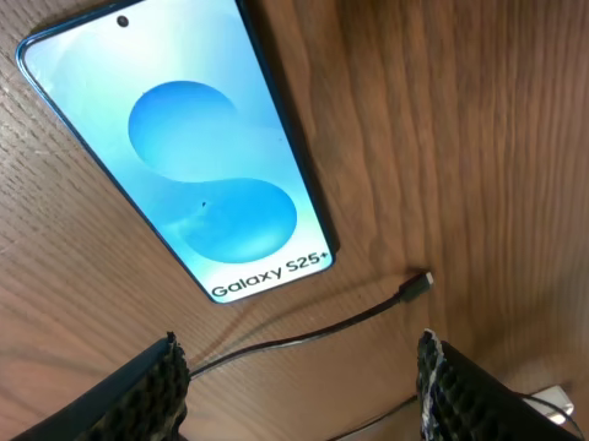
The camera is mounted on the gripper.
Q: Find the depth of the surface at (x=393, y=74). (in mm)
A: 167 mm
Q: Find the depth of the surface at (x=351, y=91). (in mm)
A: 169 mm
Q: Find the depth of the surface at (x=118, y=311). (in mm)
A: 230 mm
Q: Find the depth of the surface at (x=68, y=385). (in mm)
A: 267 mm
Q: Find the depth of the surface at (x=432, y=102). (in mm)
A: 180 mm
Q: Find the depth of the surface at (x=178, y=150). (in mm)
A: 161 mm
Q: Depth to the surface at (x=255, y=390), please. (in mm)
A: 326 mm
